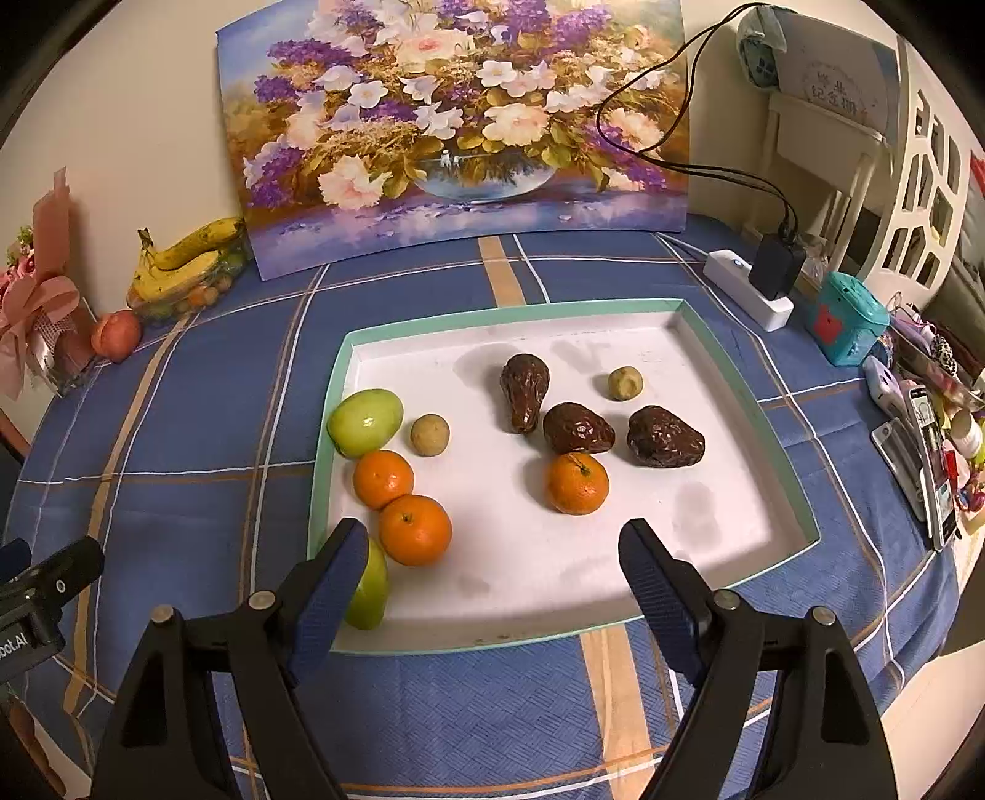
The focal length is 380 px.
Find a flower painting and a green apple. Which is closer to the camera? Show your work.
Flower painting: pixel (381, 123), depth ~ 31.4 cm
Green apple: pixel (367, 418), depth ~ 22.3 cm
Compare the depths: 22.3 < 31.4
Closer to the camera: green apple
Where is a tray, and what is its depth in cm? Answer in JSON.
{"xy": [524, 570], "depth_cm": 19.5}
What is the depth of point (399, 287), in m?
0.360
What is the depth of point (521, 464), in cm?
23.5
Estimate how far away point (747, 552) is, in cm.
18.7
